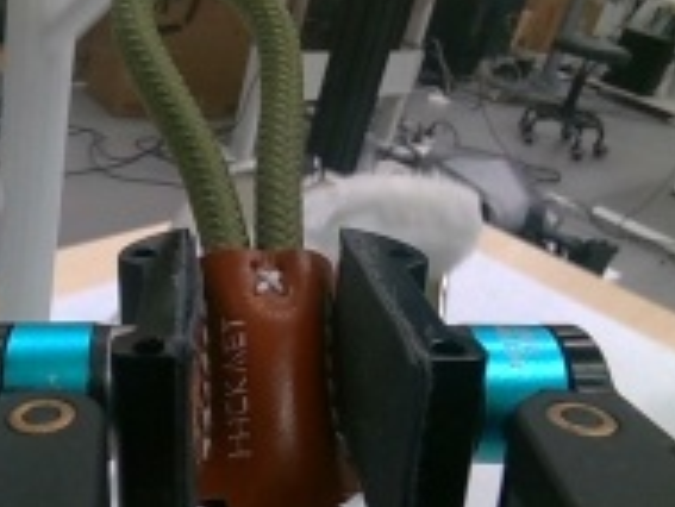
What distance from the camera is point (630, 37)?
4.342 metres

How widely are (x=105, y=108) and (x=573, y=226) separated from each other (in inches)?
62.63

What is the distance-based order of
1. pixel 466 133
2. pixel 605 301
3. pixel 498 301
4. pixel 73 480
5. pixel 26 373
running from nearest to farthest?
pixel 73 480, pixel 26 373, pixel 498 301, pixel 605 301, pixel 466 133

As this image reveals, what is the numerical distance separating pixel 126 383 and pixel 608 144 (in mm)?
4215

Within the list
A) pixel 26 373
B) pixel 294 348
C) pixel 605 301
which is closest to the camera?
pixel 26 373

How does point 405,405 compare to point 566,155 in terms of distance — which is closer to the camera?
point 405,405

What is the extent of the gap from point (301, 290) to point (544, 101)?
4009mm

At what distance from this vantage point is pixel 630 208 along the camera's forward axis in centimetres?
324.6

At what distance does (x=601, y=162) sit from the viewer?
147.05 inches

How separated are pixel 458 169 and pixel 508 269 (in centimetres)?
159.3

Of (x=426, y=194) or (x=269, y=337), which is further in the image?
(x=426, y=194)

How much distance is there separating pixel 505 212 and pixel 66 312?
1.835 meters

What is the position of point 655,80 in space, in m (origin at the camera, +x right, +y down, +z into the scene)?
(1.590, -0.880, 4.362)

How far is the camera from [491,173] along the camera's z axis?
224.8 cm

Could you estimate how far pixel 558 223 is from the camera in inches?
92.32

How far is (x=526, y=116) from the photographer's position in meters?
4.006

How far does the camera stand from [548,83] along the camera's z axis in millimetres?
4144

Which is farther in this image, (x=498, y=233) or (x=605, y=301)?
(x=498, y=233)

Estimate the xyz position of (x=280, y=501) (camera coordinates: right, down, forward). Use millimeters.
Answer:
(-7, 31, 96)

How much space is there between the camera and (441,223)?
0.321 metres

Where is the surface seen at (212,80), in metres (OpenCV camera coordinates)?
(-0.437, -0.599, 2.680)

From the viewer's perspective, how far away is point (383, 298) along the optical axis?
0.301ft

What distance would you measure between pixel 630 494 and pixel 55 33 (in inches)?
7.41
